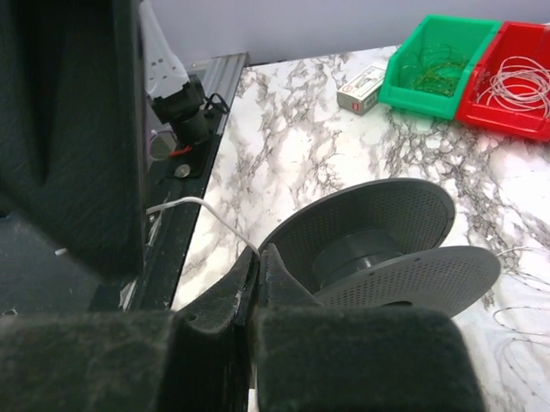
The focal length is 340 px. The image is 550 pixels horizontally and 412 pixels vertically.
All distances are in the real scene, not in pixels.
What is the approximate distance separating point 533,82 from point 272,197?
0.452 meters

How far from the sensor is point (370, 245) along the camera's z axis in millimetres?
283

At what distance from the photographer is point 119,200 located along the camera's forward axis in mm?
93

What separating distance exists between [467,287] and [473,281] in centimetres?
1.3

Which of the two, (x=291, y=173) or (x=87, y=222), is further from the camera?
(x=291, y=173)

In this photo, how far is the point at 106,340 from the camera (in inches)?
1.27

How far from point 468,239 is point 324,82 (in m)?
0.410

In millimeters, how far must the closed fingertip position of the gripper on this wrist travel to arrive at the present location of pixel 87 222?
76

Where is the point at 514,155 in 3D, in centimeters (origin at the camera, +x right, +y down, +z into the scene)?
(33.1, -7.4, 46.6)

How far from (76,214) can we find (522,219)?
0.478 meters

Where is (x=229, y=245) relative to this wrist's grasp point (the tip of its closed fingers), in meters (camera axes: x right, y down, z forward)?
(-0.063, 0.034, 0.335)

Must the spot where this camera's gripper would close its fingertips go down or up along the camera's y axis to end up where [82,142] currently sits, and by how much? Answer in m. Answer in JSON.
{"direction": "up", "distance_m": 0.037}

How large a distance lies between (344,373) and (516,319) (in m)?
0.412

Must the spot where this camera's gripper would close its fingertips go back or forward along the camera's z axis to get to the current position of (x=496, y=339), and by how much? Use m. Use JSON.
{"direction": "forward", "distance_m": 0.191}

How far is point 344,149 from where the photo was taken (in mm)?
546

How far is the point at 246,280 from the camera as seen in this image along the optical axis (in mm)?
101

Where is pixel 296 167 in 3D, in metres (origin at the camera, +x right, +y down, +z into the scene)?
(0.030, -0.066, 0.546)

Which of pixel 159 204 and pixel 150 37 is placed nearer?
pixel 150 37

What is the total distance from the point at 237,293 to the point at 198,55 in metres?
0.857

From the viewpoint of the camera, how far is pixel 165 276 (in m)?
0.477

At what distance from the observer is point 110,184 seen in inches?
3.59

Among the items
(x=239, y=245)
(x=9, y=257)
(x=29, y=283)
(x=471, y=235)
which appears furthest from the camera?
(x=9, y=257)

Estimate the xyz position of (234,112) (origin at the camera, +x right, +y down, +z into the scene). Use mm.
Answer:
(-87, -192, 675)

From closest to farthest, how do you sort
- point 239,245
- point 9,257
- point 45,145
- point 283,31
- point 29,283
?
point 45,145 < point 239,245 < point 29,283 < point 9,257 < point 283,31

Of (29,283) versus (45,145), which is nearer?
(45,145)

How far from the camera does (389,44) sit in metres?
0.734

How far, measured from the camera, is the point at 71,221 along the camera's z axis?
0.294 feet
